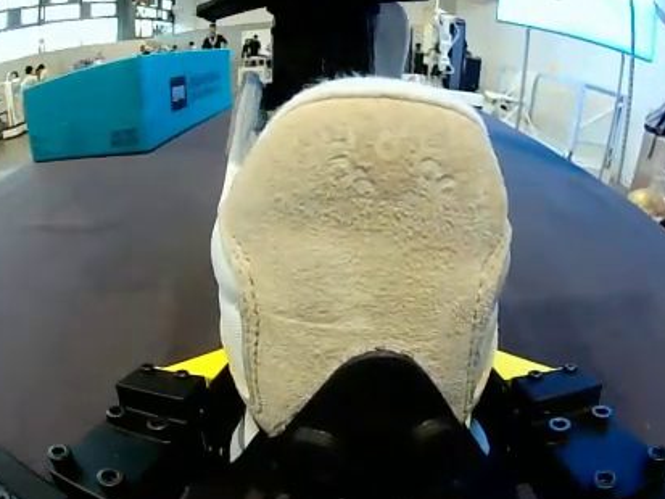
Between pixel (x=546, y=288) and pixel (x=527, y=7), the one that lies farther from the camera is pixel (x=527, y=7).
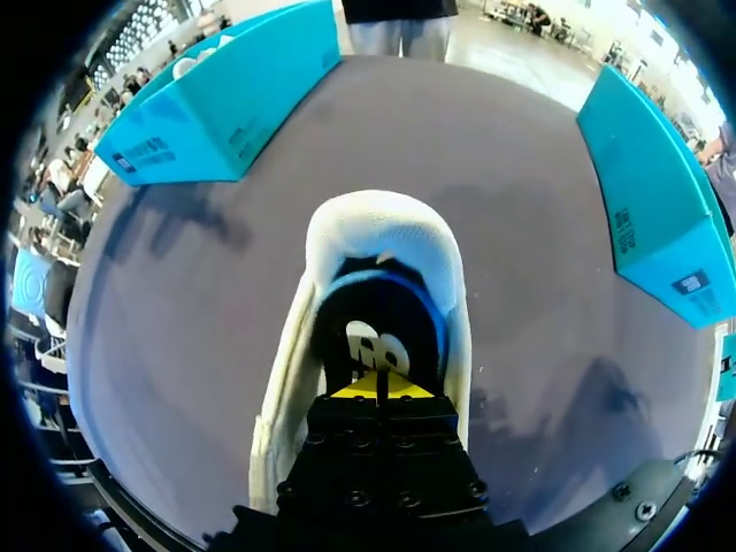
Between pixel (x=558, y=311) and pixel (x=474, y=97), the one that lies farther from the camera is pixel (x=474, y=97).
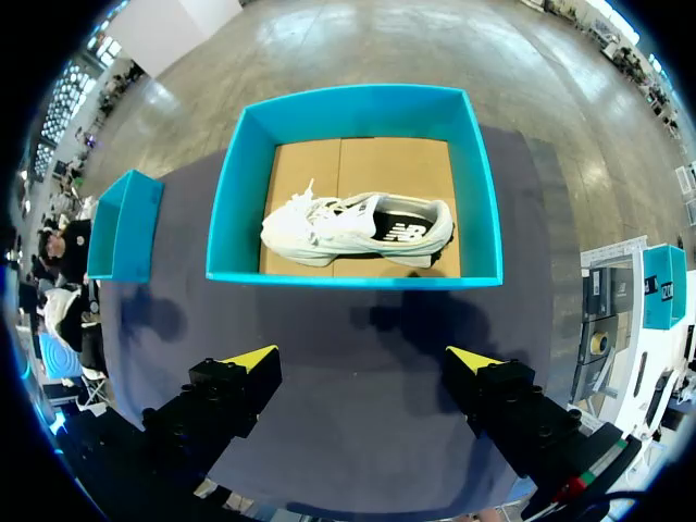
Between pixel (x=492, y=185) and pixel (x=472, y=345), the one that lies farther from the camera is pixel (x=472, y=345).
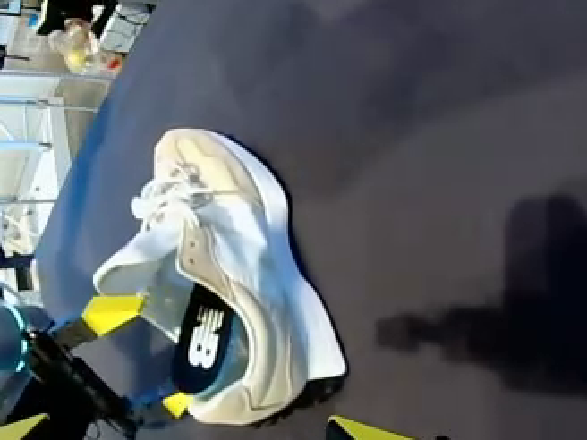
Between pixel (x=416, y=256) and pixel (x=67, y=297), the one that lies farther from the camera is pixel (x=67, y=297).
